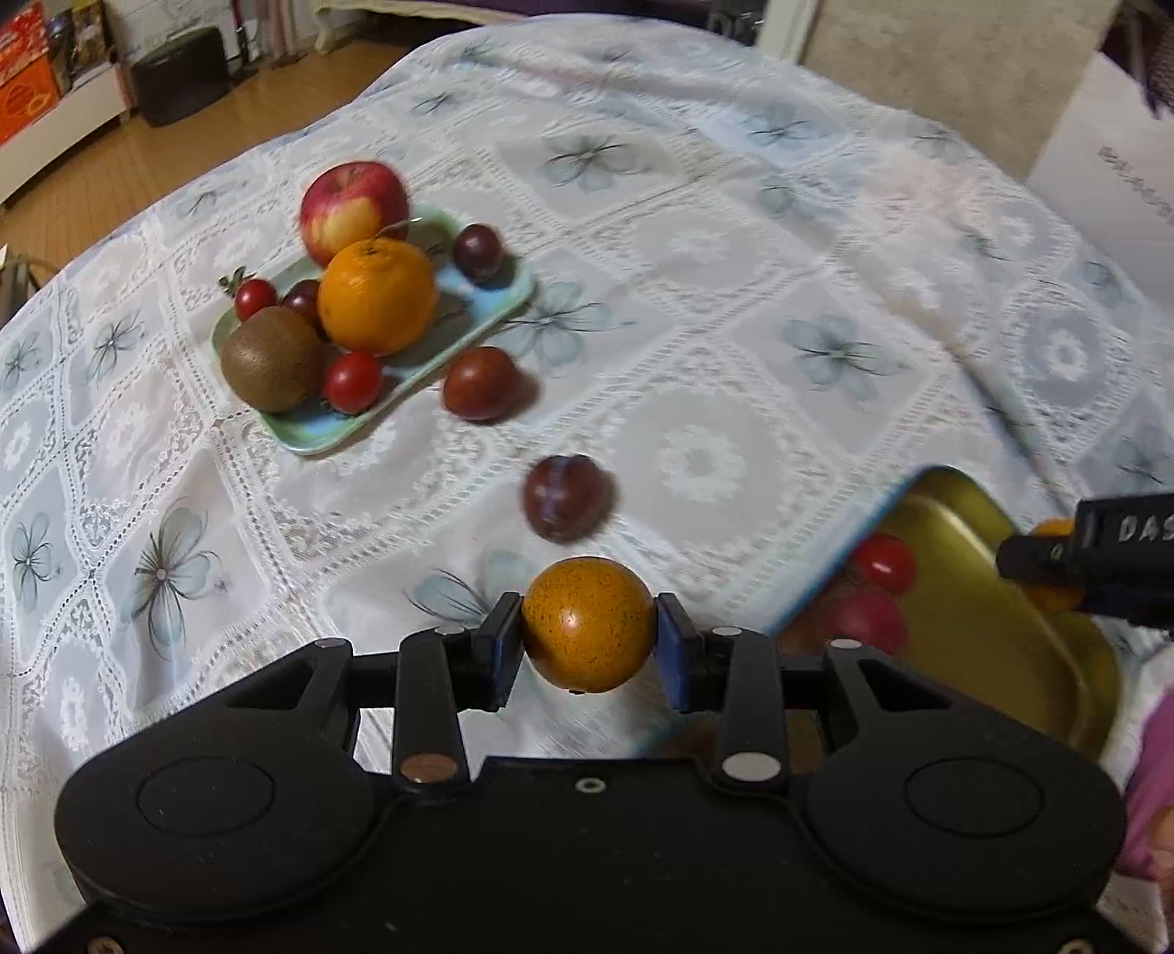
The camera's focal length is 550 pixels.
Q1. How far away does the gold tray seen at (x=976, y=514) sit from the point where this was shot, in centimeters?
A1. 25.7

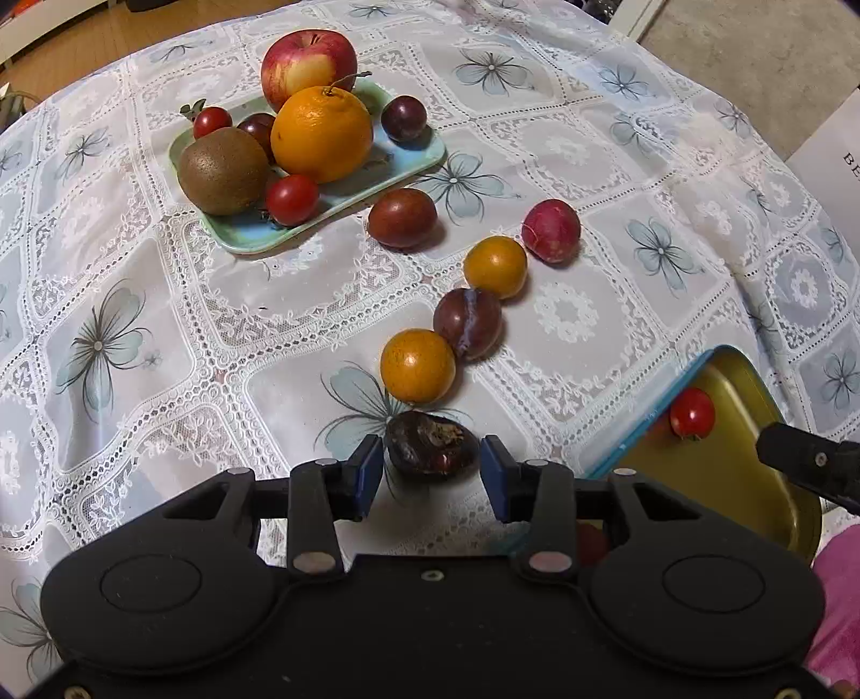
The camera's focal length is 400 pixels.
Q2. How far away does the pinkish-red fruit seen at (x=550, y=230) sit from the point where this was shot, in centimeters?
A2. 23.9

